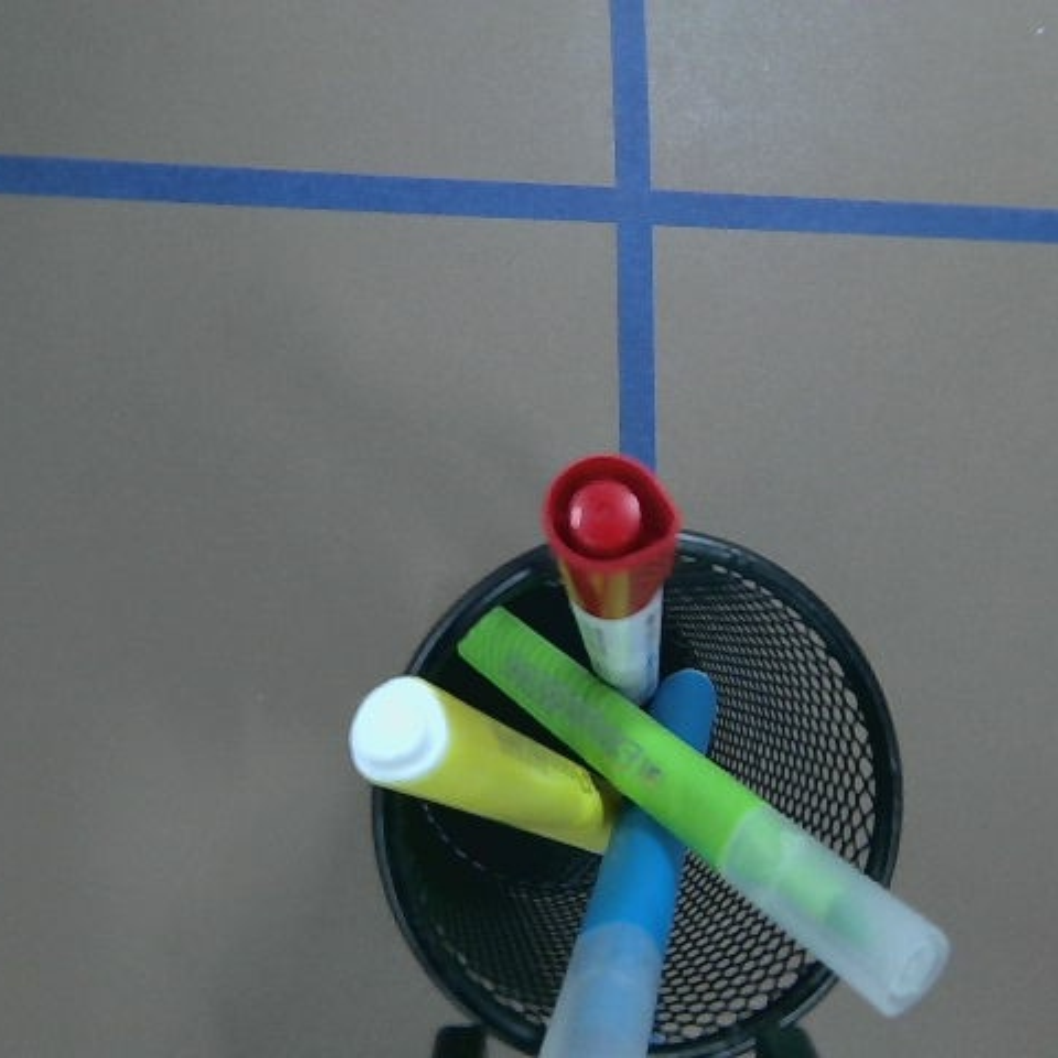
Give the depth of the yellow pen @ (417, 743) relative to the camera. Use millimetres. Reply in plain English.
The depth is 144 millimeters.

Any idea how wide the red cap @ (609, 512) is (millimetres)? Reply in plain English.
Around 16 millimeters, I'd say.

Measure the red cap @ (609, 512) to the blue pen @ (605, 1012), straight line. Use millimetres. Reply in plain English.
I get 75 millimeters.

How far would I have to move to get from the yellow pen @ (417, 743) to the green pen @ (865, 935) in a straight line (millimetres)? Reply in plain English.
Straight line: 75 millimeters.

What's the camera depth reading for the red cap @ (609, 512) (millimetres)? Reply in plain English.
126 millimeters, roughly.

